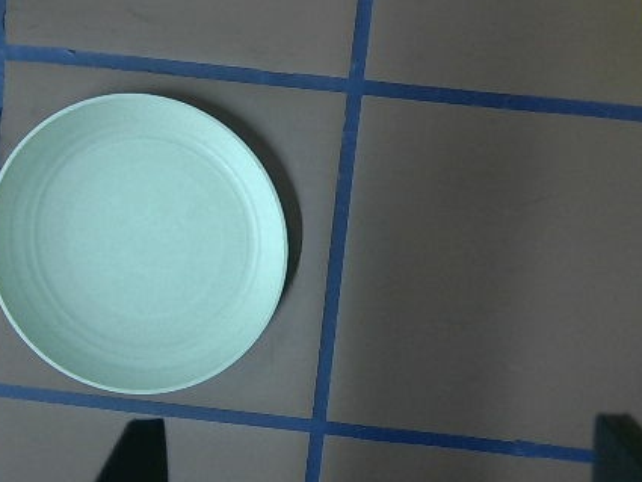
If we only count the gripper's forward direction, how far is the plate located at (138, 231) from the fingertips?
12.7 inches
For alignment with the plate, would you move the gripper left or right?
left
